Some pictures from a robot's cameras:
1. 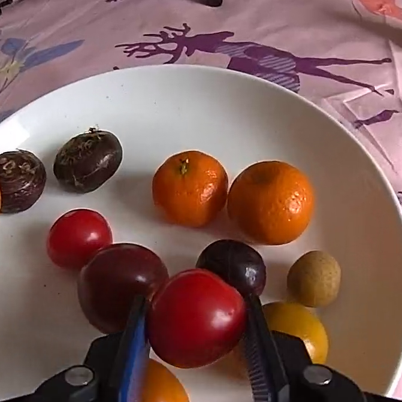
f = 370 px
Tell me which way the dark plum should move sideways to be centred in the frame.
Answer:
right
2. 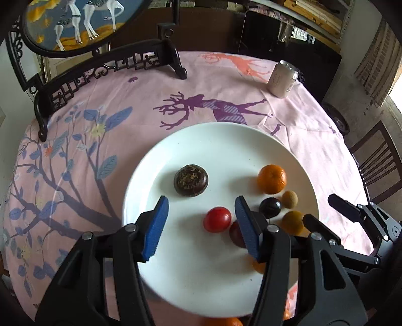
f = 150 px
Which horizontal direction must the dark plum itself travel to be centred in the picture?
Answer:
left
